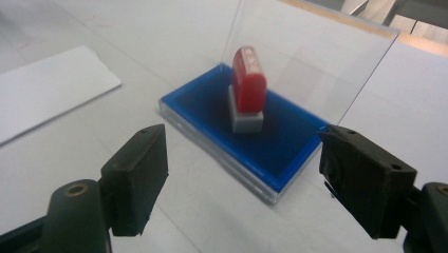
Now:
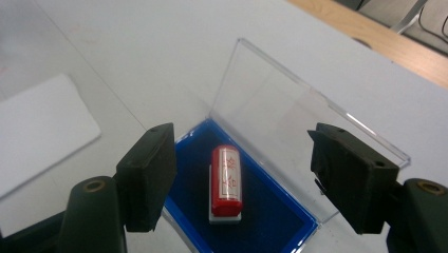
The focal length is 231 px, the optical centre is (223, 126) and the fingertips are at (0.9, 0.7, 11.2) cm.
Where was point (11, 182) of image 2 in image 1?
[38, 119]
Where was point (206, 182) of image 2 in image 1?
[225, 105]
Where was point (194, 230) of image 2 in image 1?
[219, 137]
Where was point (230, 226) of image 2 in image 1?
[253, 134]
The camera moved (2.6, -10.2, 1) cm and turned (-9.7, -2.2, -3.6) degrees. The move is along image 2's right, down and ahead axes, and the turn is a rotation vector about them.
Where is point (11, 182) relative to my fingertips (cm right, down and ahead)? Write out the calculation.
In image 1: (38, 119)
Lens distortion: small
Corrected for the turn = (38, 119) rotated by (9.7, 2.2, 3.6) degrees = (50, 69)
Shift in y = 69 - 182 = -113 px
Pixels from centre = 69 - 126 = -57 px
Depth = (focal length * move down - pixels from centre * move ahead) / shift = (231 * (-10.2) - (-57) * 1) / (-113) = (-2356.2 - (-57)) / (-113) = -2299.2 / (-113) = 20.3 cm
Right of the camera ≈ -18.9 cm
Down from the camera ≈ 5.1 cm
From the fingertips = (right, down, depth) - fingertips = (-18.9, 5.1, 20.3) - (0.9, 0.7, 11.2) = (-19.8, 4.4, 9.1) cm
Would closing now pinch that exact spot? no
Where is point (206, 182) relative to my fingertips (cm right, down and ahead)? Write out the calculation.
In image 1: (225, 105)
Lens distortion: small
Corrected for the turn = (225, 105) rotated by (9.7, 2.2, 3.6) degrees = (237, 65)
Shift in y = 65 - 182 = -117 px
Pixels from centre = 65 - 126 = -61 px
Depth = (focal length * move down - pixels from centre * move ahead) / shift = (231 * (-10.2) - (-61) * 1) / (-117) = (-2356.2 - (-61)) / (-117) = -2295.2 / (-117) = 19.6 cm
Right of the camera = (x - centre x) * depth / focal length = (206 - 223) * 19.6 / 231 = -1.4 cm
Down from the camera = (y - centre y) * depth / focal length = (182 - 126) * 19.6 / 231 = 4.8 cm
From the fingertips = (right, down, depth) - fingertips = (-1.4, 4.8, 19.6) - (0.9, 0.7, 11.2) = (-2.3, 4.1, 8.4) cm
Would closing now pinch that exact spot? no
